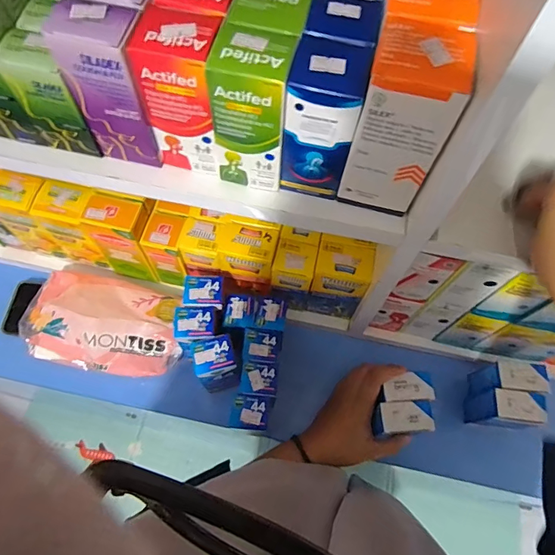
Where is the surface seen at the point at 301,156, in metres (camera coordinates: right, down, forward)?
(0.017, -0.090, 0.310)

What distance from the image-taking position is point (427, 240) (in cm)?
33.6

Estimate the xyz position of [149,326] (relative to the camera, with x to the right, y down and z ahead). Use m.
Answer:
(-0.161, 0.061, 0.525)

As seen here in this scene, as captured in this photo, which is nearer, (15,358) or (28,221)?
(28,221)

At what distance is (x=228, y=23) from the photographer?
0.266 metres

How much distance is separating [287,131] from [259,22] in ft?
0.228

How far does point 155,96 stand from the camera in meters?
0.289

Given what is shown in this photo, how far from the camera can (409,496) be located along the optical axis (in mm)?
1246

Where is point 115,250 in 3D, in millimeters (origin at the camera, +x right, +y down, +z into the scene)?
(-200, -33, 516)

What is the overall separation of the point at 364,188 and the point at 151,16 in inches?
7.31

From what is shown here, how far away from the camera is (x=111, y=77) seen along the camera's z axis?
0.274 metres

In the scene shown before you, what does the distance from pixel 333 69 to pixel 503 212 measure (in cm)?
18.9

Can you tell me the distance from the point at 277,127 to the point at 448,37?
115 millimetres

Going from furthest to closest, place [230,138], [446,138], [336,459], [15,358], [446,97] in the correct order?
[15,358]
[336,459]
[230,138]
[446,138]
[446,97]

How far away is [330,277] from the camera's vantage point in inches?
18.07

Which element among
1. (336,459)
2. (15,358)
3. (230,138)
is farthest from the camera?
(15,358)

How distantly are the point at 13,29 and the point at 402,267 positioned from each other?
35.3 cm

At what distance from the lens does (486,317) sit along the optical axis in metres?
0.462

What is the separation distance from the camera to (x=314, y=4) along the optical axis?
0.283 meters

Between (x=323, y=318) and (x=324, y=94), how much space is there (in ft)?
1.161

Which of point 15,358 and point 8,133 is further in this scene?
point 15,358

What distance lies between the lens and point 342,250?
1.532 feet
